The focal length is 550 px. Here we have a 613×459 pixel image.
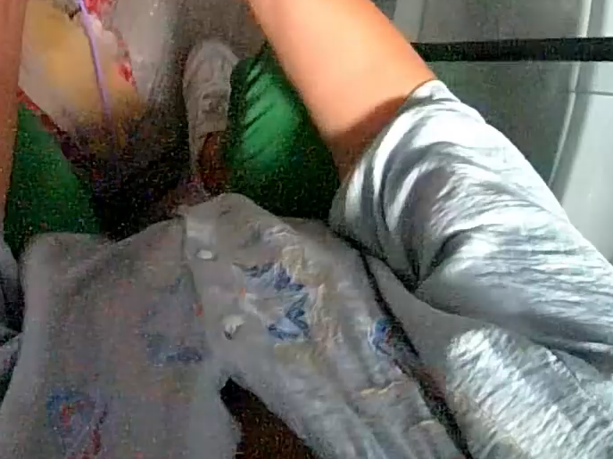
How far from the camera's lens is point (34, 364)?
0.198 meters

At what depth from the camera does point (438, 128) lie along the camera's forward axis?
0.302m

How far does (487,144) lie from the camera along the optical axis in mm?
302

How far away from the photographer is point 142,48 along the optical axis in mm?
691

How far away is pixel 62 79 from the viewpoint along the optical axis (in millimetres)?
607

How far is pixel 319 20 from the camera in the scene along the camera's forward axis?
330 mm
